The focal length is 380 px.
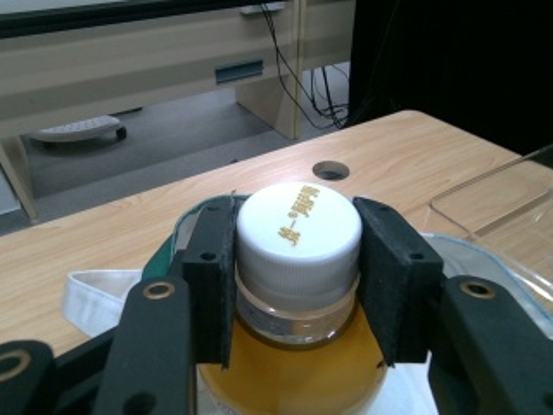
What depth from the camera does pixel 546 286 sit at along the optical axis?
25.5 centimetres

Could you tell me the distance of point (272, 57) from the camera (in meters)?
1.56

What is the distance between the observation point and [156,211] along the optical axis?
43.5 centimetres

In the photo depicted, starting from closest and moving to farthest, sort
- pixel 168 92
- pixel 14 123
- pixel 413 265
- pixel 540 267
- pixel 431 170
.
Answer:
pixel 413 265 < pixel 540 267 < pixel 431 170 < pixel 14 123 < pixel 168 92

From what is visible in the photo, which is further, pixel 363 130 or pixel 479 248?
pixel 363 130

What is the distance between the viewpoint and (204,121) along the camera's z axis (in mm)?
2008

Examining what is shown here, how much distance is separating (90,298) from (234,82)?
1.45 metres

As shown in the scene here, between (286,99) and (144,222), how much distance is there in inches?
57.29

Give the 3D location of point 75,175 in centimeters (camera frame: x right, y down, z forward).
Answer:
(-88.0, -14.0, 158.6)

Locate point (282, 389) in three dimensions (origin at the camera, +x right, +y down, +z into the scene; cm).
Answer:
(0.1, 3.9, 8.1)

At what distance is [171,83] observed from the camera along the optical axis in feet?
4.59

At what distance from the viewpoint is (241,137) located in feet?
6.13

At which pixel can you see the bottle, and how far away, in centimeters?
(296, 344), 8.3 centimeters

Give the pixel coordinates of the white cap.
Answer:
(299,234)

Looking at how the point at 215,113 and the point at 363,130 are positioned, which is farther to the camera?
the point at 215,113

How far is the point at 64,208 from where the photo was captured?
1.41m

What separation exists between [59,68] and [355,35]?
40.37 inches

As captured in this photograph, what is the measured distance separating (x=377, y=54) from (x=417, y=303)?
1.50m

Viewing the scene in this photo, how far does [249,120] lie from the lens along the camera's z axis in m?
2.02
